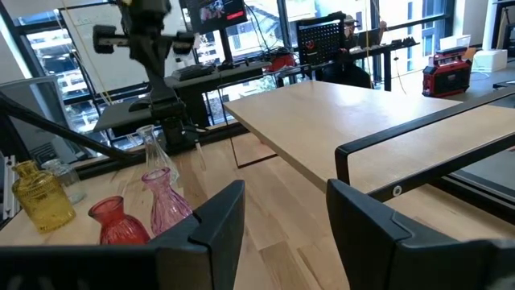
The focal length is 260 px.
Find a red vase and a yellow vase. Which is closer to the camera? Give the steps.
Red vase: pixel (122, 232), depth ≈ 29.5 cm
Yellow vase: pixel (38, 190), depth ≈ 45.5 cm
Compare the depths: 29.5 < 45.5
Answer: red vase
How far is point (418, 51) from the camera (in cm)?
347.2
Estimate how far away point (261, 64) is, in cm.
122.9
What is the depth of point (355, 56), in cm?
269.6
